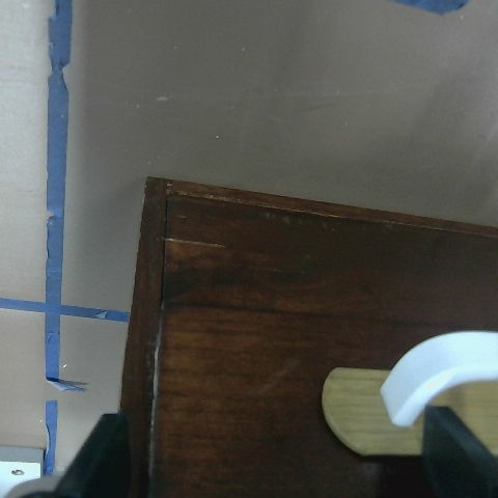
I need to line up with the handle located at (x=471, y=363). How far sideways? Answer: 70 millimeters right
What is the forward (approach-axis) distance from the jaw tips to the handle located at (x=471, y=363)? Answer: 10 millimeters
